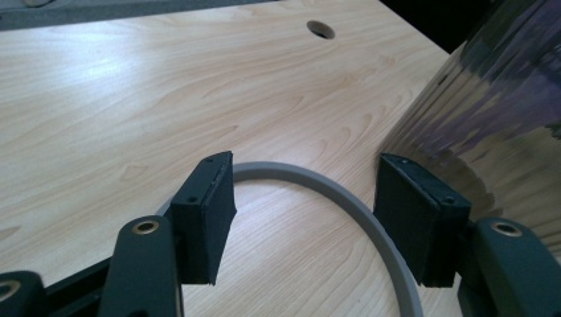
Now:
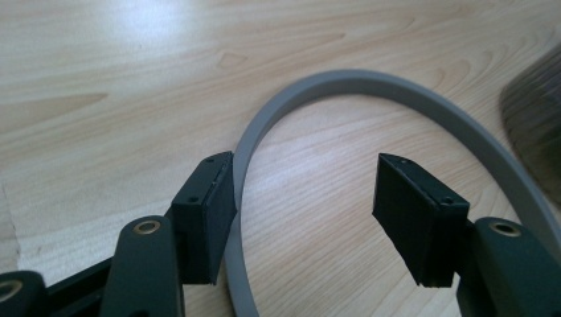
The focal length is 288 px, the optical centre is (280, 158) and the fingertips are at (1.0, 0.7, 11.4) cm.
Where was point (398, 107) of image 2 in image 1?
[282, 184]
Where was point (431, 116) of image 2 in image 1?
[312, 187]
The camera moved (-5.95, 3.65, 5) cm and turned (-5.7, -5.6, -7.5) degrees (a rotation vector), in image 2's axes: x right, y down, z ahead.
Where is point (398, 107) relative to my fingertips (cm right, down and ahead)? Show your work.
In image 1: (282, 184)
Lens distortion: small
Without the rotation = (282, 184) rotated by (5.7, 5.6, 7.5) degrees = (309, 157)
Shift in x = 309 − 398 = -89 px
Pixels from centre = 309 − 280 = 29 px
Depth = (focal length × move right − pixels from centre × move ahead) / shift = (288 × (-5.95) − 29 × 5) / (-89) = (-1713.6 − 145) / (-89) = -1858.6 / (-89) = 20.9 cm
Right of the camera = (x − centre x) × depth / focal length = (398 − 280) × 20.9 / 288 = 8.6 cm
Down from the camera = (y − centre y) × depth / focal length = (107 − 158) × 20.9 / 288 = -3.7 cm
Offset = (right, down, depth) − fingertips = (8.6, -3.7, 20.9) − (1.0, 0.7, 11.4) = (7.6, -4.4, 9.5) cm
Between the fingers? no
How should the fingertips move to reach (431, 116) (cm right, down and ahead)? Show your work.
In image 1: (312, 187)
Lens distortion: small
Without the rotation = (312, 187) rotated by (5.7, 5.6, 7.5) degrees = (338, 164)
Shift in x = 338 − 431 = -93 px
Pixels from centre = 338 − 280 = 58 px
Depth = (focal length × move right − pixels from centre × move ahead) / shift = (288 × (-5.95) − 58 × 5) / (-93) = (-1713.6 − 290) / (-93) = -2003.6 / (-93) = 21.5 cm
Right of the camera = (x − centre x) × depth / focal length = (431 − 280) × 21.5 / 288 = 11.3 cm
Down from the camera = (y − centre y) × depth / focal length = (116 − 158) × 21.5 / 288 = -3.1 cm
Offset = (right, down, depth) − fingertips = (11.3, -3.1, 21.5) − (1.0, 0.7, 11.4) = (10.3, -3.8, 10.1) cm
Between the fingers? no
